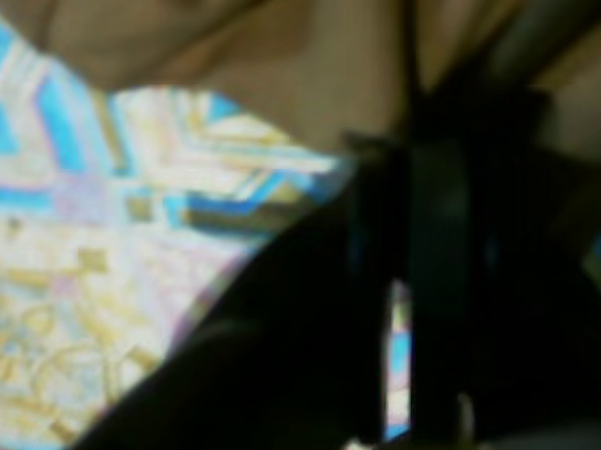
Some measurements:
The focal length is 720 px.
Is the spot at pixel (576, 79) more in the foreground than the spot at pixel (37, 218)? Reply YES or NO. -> YES
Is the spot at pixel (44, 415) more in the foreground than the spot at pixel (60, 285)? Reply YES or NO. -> NO
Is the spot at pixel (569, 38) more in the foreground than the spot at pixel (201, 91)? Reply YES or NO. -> YES
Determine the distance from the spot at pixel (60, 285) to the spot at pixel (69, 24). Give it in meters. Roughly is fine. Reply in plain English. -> Just about 0.08 meters.
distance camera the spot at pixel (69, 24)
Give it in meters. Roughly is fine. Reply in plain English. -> 0.14 meters from the camera.
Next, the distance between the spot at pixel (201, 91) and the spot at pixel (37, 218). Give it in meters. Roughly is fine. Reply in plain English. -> The distance is about 0.07 meters.
